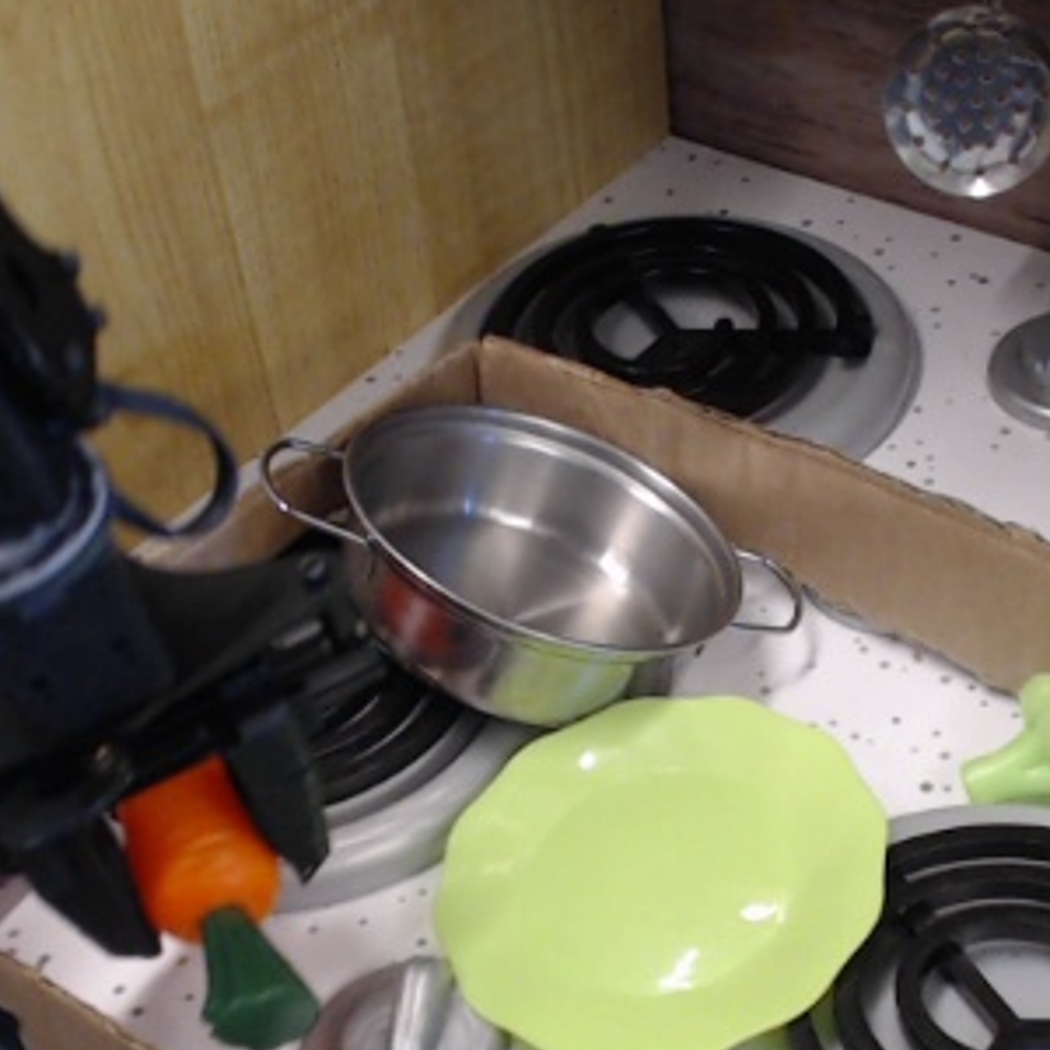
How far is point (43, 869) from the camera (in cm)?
40.9
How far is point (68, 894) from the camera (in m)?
0.416
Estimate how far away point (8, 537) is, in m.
0.356
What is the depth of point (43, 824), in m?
0.402
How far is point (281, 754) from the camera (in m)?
0.416
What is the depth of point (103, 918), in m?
0.426
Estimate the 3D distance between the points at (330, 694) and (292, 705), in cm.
1.5
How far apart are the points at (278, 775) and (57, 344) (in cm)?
10.3
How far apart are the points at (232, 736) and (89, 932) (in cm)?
5.3
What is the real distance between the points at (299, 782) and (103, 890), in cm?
4.4
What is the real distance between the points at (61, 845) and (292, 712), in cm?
5.0
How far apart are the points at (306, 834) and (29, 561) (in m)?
0.098
